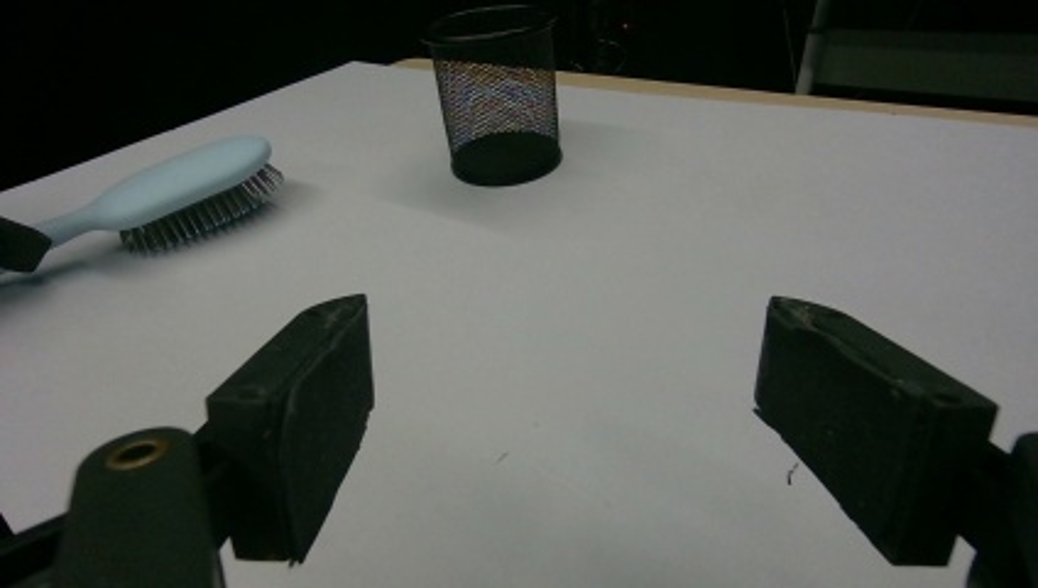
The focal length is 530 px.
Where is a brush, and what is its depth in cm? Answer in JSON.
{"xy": [184, 184], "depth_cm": 33.8}
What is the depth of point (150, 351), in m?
0.269
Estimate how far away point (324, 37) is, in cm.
141.4
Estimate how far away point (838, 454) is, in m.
0.077
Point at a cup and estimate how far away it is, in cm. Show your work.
Pixel: (495, 94)
Edge pixels: (439, 98), (556, 93)
Size in the image = √((556 - 439)² + (98 - 93)²) = 117 px
Actual size ≈ 7.8 cm
Distance = focal length · actual size / size in the image = 530 · 7.8 / 117 = 35.3 cm
